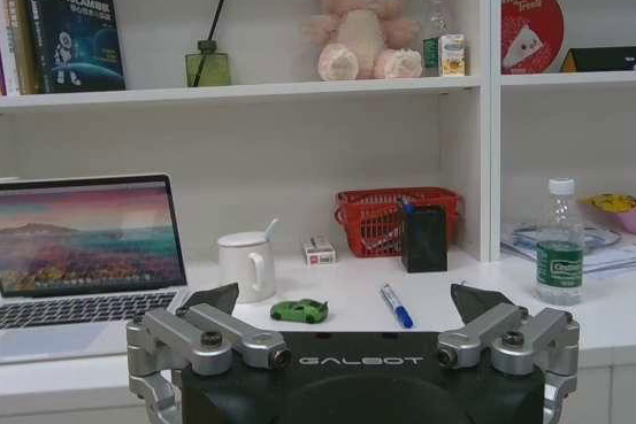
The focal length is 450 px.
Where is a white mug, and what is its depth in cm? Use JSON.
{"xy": [245, 252], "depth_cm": 68.6}
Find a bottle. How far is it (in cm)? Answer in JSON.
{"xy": [560, 248], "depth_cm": 61.4}
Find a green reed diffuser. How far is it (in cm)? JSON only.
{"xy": [207, 68], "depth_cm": 95.3}
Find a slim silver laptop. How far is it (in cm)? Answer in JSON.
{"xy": [84, 255], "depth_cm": 70.8}
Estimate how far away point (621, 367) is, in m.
0.515
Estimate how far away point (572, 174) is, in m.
0.886
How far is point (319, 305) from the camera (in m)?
0.622
